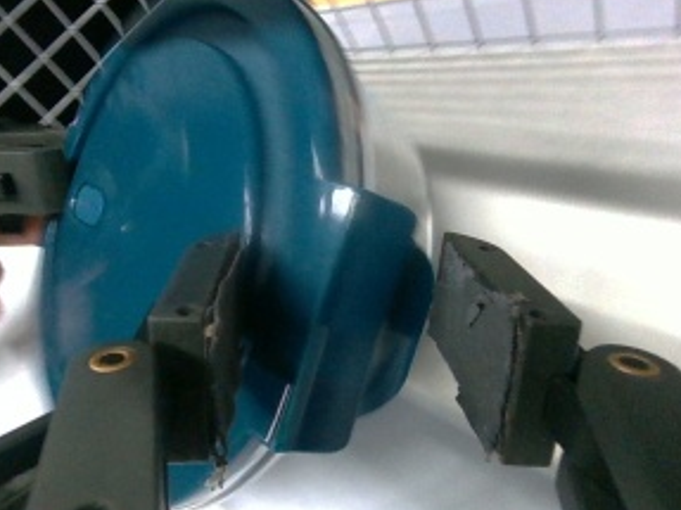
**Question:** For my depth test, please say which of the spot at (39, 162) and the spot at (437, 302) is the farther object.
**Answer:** the spot at (39, 162)

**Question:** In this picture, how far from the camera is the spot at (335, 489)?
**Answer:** 15.8 cm

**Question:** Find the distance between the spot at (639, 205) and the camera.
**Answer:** 15.8 cm

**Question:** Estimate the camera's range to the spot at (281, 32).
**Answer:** 11.0 cm

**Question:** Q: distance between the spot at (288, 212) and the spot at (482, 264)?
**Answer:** 3.6 cm

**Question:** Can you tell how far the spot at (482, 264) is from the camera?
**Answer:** 9.3 cm

